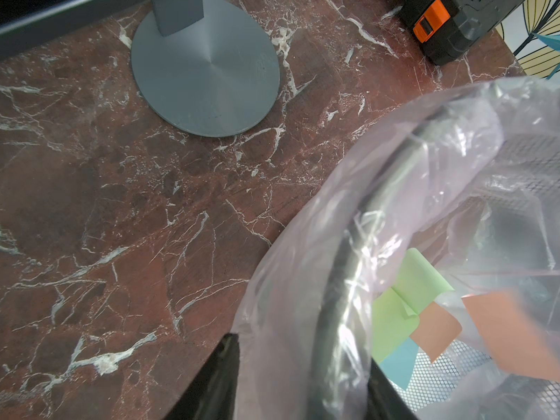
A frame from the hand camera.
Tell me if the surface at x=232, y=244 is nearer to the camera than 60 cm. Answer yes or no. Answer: yes
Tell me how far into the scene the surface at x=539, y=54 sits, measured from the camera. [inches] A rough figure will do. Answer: approximately 20 in
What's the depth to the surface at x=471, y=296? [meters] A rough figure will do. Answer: approximately 0.20 m
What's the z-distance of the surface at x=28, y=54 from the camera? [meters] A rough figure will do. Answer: approximately 0.30 m
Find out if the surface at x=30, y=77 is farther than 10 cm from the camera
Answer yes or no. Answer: yes
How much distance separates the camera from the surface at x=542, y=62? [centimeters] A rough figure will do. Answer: approximately 52 cm
